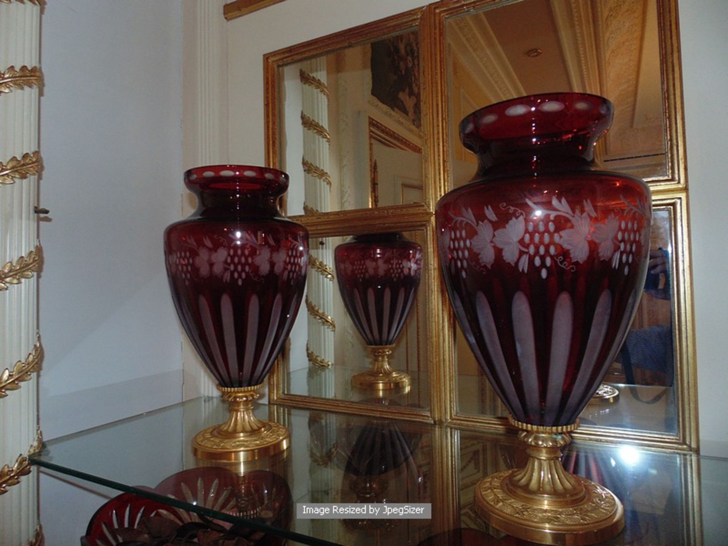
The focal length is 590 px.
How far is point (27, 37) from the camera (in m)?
0.807
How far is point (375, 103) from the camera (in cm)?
91.6
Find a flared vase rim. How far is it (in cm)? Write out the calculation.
Pixel: (541, 98)
Endpoints: (462, 118), (609, 100)
Apparent size = √((609 − 462)² + (118 − 100)²) = 148 px
Real size ≈ 14.7 cm
Distance = focal length × real size / apparent size = 590 × 14.7 / 148 = 58.6 cm
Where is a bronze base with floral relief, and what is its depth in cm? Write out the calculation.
Pixel: (240, 431)
Endpoints: (192, 446), (284, 427)
Apparent size = √((284 − 192)² + (446 − 427)²) = 94 px
Real size ≈ 13.3 cm
Distance = focal length × real size / apparent size = 590 × 13.3 / 94 = 83.5 cm
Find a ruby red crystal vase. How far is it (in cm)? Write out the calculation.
Pixel: (236, 294)
Endpoints: (234, 165), (241, 458)
Apparent size = √((241 − 234)² + (458 − 165)²) = 293 px
Real size ≈ 39.1 cm
Distance = focal length × real size / apparent size = 590 × 39.1 / 293 = 78.7 cm
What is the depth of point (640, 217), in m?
0.577
